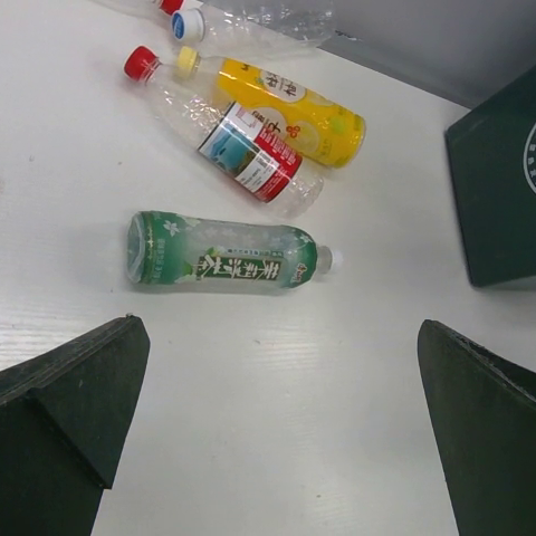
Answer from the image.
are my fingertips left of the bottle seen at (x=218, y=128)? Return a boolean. false
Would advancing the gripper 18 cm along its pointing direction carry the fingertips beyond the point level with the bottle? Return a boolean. false
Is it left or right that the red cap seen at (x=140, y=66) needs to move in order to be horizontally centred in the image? right
